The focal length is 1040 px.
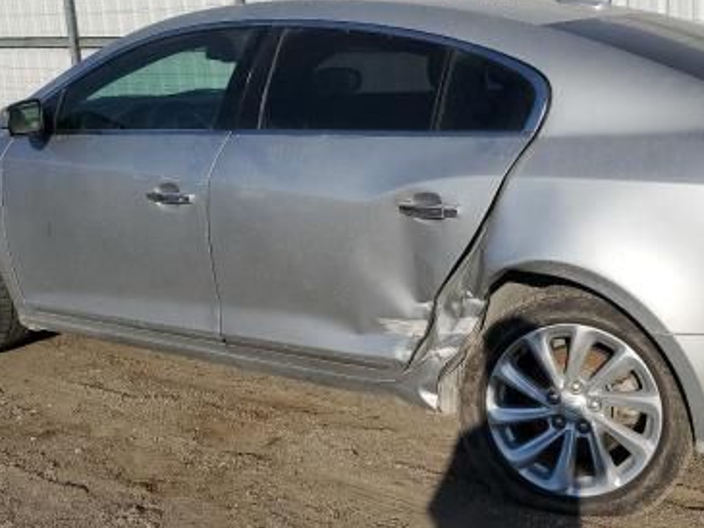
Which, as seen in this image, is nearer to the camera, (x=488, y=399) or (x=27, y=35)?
(x=488, y=399)

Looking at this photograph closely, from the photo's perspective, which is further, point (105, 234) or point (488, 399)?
point (105, 234)

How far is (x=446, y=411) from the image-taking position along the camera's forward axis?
3467 mm

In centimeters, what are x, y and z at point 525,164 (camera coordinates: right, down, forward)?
(53, -31, 316)

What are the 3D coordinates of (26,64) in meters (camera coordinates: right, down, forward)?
(-4.02, -2.48, 13.43)

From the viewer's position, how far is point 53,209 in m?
4.40

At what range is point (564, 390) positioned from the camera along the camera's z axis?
3.17 m

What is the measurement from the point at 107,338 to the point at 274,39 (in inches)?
56.7

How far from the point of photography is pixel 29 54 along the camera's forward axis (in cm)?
1333

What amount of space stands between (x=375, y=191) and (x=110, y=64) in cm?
155

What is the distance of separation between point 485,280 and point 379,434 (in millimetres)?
1020

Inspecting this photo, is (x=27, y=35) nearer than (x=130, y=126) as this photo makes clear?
No

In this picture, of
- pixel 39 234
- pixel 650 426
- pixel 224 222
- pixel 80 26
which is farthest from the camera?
pixel 80 26

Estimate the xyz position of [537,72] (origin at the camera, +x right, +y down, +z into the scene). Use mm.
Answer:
(587, -609, 3262)

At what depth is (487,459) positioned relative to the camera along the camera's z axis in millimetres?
3346

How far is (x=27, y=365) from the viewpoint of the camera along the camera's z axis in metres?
5.01

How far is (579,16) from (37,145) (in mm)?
2323

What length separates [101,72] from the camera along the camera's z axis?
14.5 ft

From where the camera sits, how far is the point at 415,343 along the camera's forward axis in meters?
3.43

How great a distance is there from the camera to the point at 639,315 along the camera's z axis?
2929mm

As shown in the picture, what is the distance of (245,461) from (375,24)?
1.64 metres

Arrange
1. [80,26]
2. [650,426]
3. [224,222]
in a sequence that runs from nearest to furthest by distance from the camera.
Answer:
[650,426] < [224,222] < [80,26]

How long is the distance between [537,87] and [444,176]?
404mm
